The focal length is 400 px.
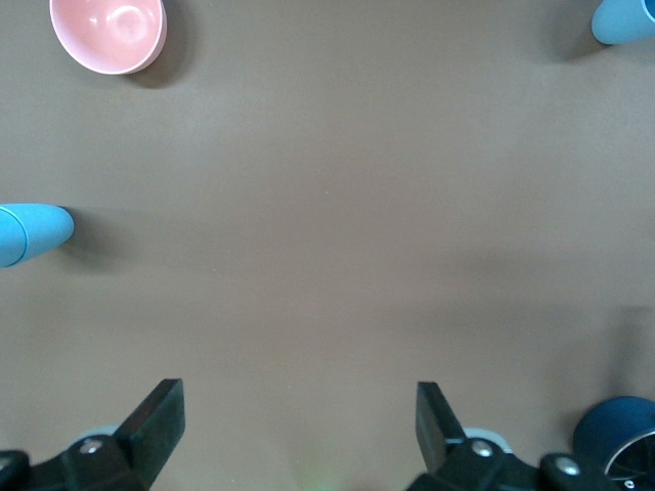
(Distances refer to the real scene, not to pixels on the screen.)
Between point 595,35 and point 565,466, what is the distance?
59.3 cm

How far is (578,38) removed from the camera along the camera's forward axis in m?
0.506

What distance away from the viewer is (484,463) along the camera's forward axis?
9.8 cm

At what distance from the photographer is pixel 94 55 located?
49.9 cm

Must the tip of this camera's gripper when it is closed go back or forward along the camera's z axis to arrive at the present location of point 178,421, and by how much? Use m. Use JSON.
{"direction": "back", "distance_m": 0.019}

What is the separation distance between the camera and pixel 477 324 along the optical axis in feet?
1.950

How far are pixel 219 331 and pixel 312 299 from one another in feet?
0.511

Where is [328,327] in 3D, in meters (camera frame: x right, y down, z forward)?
(-0.003, 0.123, 0.604)

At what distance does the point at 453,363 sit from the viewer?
610 mm

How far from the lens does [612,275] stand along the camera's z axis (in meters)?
0.571

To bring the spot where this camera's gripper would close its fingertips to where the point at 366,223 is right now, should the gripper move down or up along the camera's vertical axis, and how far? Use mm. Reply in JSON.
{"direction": "up", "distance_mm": 93}

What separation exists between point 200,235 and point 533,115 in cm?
49.4

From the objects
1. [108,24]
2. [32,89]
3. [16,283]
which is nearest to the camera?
[108,24]

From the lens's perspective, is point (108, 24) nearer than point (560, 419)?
Yes

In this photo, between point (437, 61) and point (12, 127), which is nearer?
point (437, 61)

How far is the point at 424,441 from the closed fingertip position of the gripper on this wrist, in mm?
52

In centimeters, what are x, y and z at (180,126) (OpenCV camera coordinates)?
(-20.8, -16.8, 54.8)

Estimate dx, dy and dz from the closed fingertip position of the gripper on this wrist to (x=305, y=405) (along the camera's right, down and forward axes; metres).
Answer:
(-0.029, 0.195, 0.471)

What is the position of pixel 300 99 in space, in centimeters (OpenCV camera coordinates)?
(-4.0, -20.0, 53.5)

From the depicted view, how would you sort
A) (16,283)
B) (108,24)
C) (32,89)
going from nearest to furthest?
(108,24), (32,89), (16,283)

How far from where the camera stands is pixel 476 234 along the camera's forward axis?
0.565 m

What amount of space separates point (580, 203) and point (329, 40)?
1.351ft

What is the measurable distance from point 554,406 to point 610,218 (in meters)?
0.303

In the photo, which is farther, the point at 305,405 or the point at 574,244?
the point at 305,405

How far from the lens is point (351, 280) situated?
0.587m

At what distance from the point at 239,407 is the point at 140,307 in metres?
0.225

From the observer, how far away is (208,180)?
56.2 centimetres
